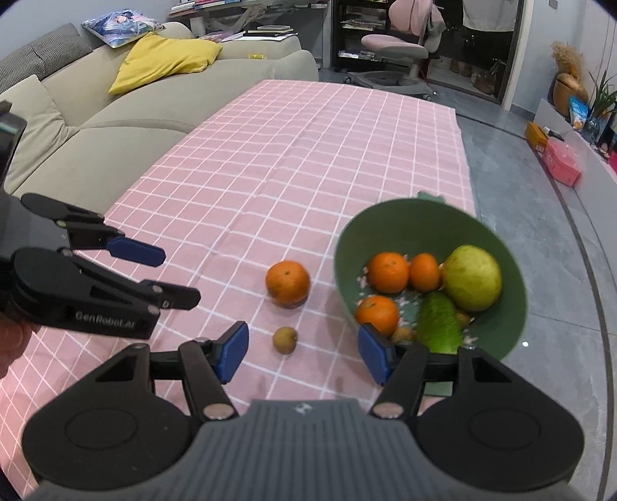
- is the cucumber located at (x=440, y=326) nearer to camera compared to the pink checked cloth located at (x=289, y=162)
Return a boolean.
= True
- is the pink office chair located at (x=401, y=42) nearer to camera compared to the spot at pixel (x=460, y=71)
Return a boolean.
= True
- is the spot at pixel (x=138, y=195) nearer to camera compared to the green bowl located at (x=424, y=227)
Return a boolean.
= False
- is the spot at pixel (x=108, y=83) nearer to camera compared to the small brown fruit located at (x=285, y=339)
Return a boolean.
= False
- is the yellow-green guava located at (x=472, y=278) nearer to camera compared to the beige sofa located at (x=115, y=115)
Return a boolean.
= True
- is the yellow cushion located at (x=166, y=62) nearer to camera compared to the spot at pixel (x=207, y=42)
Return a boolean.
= True
